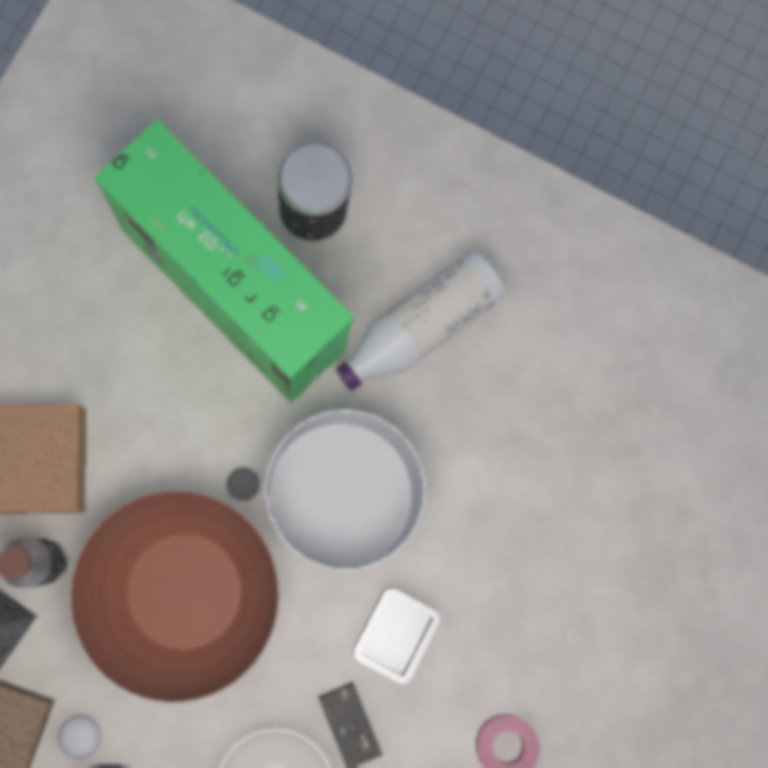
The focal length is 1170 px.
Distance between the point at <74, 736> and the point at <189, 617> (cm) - 16.0 centimetres
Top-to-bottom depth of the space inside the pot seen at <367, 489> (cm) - 11.4 centimetres
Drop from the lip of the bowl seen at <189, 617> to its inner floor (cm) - 9.5 centimetres
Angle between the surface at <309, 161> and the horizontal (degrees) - 0 degrees
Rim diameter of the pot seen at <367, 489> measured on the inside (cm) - 14.7 centimetres
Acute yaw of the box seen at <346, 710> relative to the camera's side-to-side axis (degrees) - 67 degrees
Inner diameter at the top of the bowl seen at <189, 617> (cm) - 19.5 centimetres
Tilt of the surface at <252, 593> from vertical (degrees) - 33 degrees
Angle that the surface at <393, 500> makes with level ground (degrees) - 0 degrees
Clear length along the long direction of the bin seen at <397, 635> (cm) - 6.7 centimetres
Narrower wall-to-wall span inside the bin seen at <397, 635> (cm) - 4.9 centimetres
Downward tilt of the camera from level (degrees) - 81 degrees
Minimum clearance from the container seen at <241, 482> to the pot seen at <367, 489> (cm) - 0.9 centimetres
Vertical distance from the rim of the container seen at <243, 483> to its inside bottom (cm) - 1.2 centimetres
